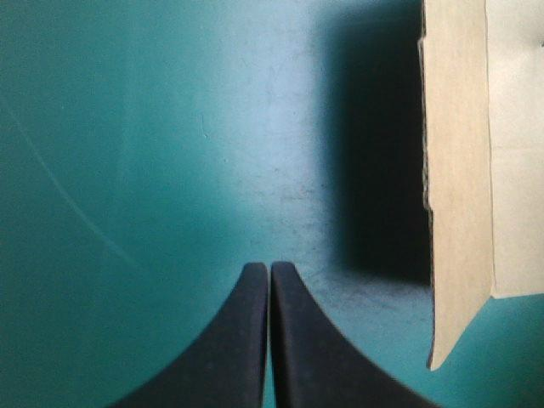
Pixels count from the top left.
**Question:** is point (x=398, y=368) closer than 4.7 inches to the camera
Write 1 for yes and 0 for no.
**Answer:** 0

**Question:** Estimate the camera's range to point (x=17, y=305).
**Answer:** Roughly 7.7 inches

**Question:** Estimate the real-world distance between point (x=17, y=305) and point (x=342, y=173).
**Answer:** Roughly 6.5 inches

